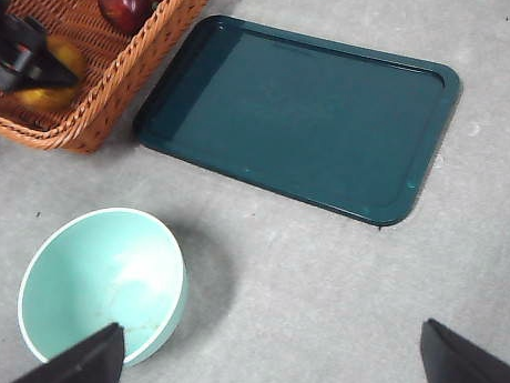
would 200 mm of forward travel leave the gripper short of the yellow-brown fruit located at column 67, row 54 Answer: yes
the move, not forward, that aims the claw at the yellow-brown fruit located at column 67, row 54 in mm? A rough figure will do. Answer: 192 left and 44 up
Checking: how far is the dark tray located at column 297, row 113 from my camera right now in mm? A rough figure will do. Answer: 446
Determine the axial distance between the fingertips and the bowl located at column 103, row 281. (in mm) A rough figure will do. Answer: 258
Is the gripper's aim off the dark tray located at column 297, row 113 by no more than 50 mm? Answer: yes
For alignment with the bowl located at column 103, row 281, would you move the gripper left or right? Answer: left
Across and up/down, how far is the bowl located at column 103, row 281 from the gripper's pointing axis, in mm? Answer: 138 left and 124 down
